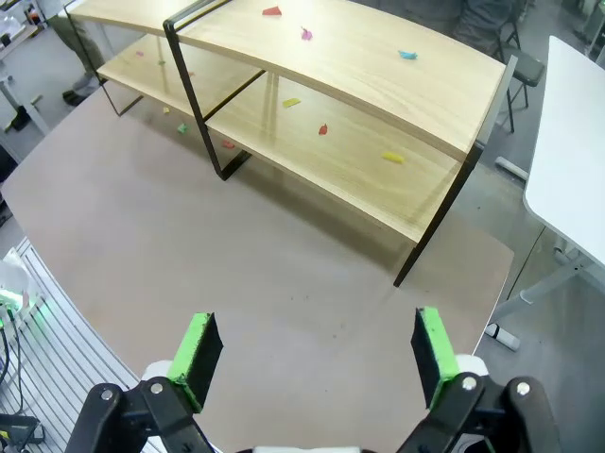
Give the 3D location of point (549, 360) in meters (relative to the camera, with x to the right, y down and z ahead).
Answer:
(1.120, 0.550, 1.167)

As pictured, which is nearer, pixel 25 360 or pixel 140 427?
pixel 140 427

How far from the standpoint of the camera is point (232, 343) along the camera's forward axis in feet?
1.629

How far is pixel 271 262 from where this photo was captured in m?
0.550

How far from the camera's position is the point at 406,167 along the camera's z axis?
46.2 cm

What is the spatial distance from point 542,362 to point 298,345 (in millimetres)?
1327

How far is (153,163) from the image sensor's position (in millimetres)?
647

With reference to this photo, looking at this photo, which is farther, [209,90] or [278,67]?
[209,90]

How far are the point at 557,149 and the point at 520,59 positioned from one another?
1.344 meters

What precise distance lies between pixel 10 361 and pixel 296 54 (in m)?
0.853

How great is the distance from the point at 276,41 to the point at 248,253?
1.090ft

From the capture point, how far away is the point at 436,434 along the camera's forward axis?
68 millimetres

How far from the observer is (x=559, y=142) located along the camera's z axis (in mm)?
701

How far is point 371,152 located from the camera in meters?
0.477

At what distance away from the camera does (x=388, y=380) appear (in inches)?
18.26

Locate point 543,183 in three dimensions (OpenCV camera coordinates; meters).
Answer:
(0.560, -0.122, 0.640)

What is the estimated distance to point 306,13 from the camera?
0.368 m

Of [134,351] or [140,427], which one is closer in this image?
[140,427]

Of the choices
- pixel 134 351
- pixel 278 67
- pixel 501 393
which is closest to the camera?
pixel 501 393

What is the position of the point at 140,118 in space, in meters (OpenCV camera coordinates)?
(-0.362, -0.274, 0.709)

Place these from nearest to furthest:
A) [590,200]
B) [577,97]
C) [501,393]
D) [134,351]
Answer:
1. [501,393]
2. [134,351]
3. [590,200]
4. [577,97]

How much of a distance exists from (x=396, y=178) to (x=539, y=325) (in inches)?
52.49

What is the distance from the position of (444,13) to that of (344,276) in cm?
58.1
